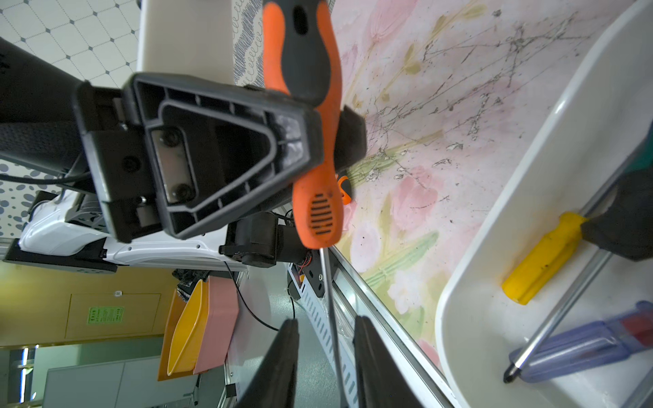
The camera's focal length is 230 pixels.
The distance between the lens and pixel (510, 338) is 18.0 centimeters.
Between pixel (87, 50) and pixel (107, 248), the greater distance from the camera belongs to pixel (87, 50).
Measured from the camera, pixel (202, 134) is 10.0 centimeters away.
